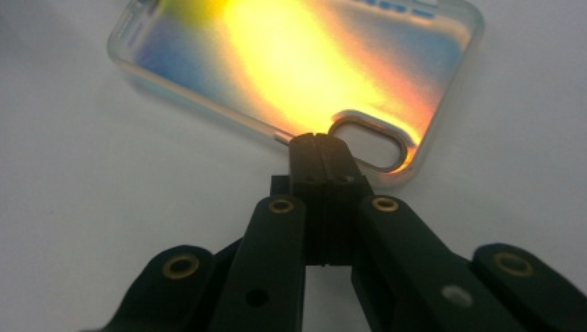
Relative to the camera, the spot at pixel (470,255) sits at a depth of 9.4cm.
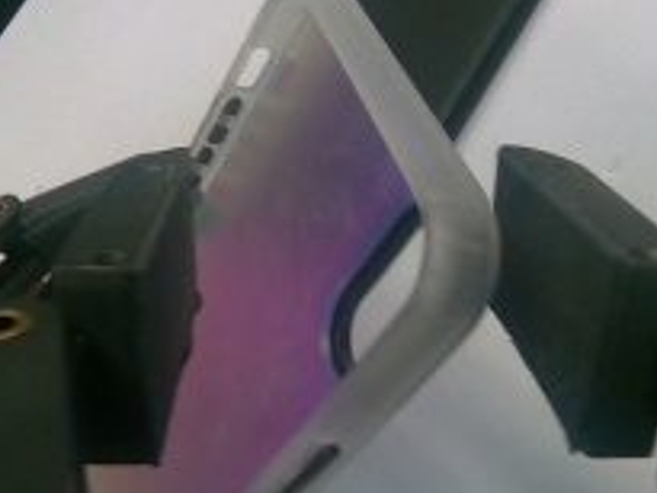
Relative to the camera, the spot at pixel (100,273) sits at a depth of 7.4cm.
